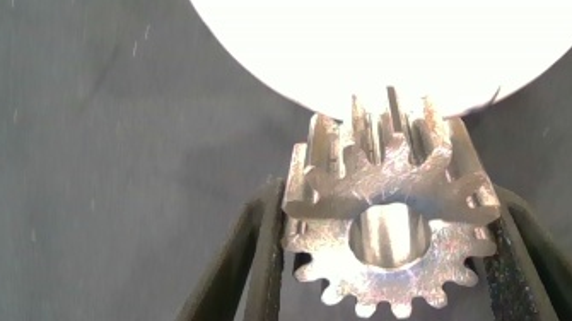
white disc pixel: 301,14
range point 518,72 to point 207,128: 10 centimeters
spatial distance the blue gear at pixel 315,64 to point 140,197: Not in frame
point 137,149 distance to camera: 19 centimeters
